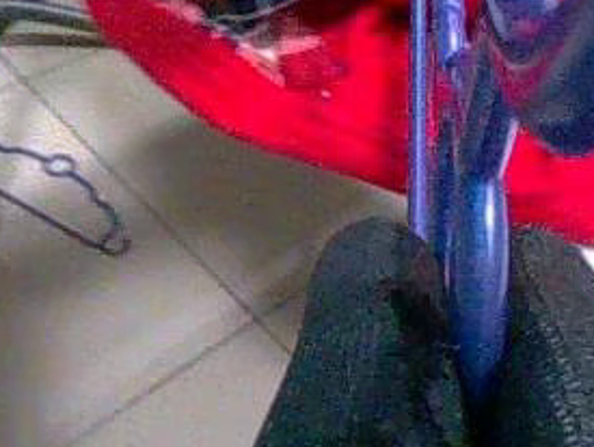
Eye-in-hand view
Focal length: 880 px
1. whats closer to the camera point 100,417 or point 558,195
point 558,195
2. what is distance of point 495,286 to the camera
approximately 7.3 cm
3. For the log: distance between point 495,286 and point 417,383?
approximately 1.3 cm
4. Say which is nearer to the lens: point 52,139 or point 22,361.
point 22,361
5. Which is closer: point 417,383, point 122,435?
point 417,383
6. Please determine how far apart point 22,361 and point 122,435 are.
approximately 14.2 cm
7. Distance between point 558,195 and point 100,417 please
approximately 77.9 cm
